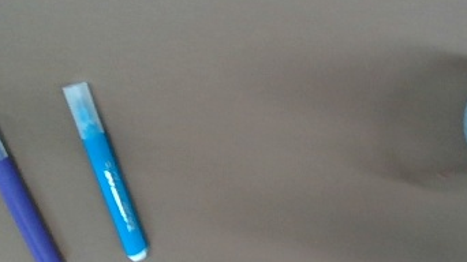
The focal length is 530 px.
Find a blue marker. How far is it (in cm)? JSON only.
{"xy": [79, 96], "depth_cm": 34.4}
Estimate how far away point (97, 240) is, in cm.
39.4
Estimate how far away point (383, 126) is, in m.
0.352
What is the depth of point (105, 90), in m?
0.348
